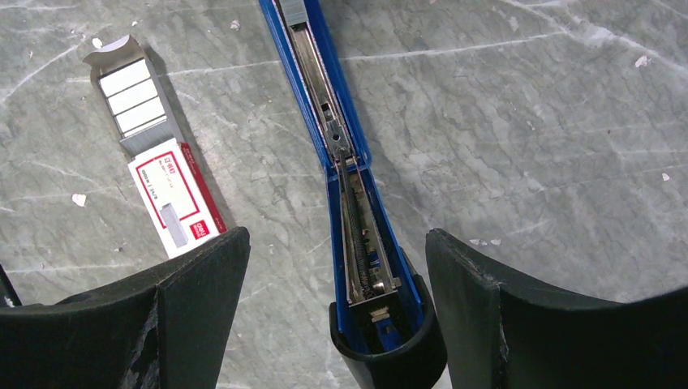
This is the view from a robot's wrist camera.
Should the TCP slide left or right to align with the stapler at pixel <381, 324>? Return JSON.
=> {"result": "right"}
